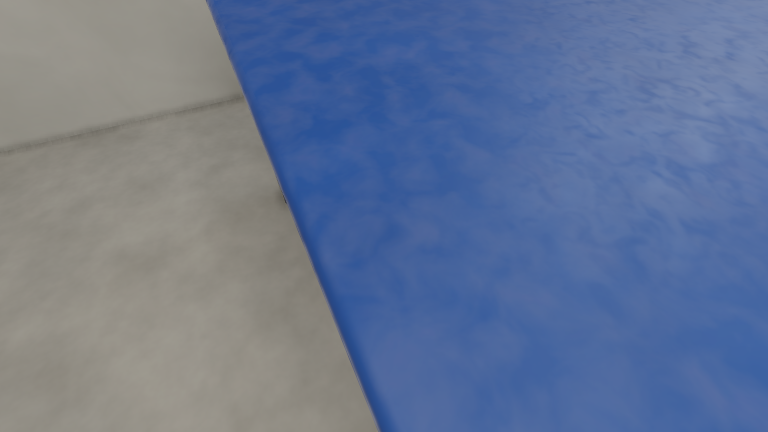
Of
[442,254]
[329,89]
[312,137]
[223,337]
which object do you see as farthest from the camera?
[223,337]

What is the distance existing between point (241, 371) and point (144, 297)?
1.448 feet

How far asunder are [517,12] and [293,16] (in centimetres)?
40.7

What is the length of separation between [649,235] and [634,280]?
0.189 feet

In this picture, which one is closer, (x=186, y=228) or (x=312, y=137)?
(x=312, y=137)

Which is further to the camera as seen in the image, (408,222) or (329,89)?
(329,89)

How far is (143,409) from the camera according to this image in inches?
35.92

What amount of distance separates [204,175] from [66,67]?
0.730 m

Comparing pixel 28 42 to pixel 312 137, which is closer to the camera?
pixel 312 137

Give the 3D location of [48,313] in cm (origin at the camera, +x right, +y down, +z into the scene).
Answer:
(-106.9, 31.1, 107.6)

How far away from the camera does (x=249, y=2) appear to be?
0.635m

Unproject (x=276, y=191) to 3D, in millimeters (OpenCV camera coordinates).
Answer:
(-451, -103, 1418)

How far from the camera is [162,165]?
1508 millimetres

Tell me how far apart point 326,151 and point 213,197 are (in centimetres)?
120.4

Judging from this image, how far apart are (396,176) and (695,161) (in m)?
0.329

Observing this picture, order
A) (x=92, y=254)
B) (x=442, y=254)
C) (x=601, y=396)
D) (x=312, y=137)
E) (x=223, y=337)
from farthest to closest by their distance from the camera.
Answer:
(x=92, y=254)
(x=223, y=337)
(x=312, y=137)
(x=442, y=254)
(x=601, y=396)

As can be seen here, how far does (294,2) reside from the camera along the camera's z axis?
2.092 ft

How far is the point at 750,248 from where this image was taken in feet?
0.979

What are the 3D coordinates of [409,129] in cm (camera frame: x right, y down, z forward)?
(3.0, -10.2, 39.9)

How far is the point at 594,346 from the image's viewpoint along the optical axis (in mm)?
243

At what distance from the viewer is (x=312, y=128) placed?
1.306 ft

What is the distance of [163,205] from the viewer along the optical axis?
4.471 feet

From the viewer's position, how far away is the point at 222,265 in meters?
1.193
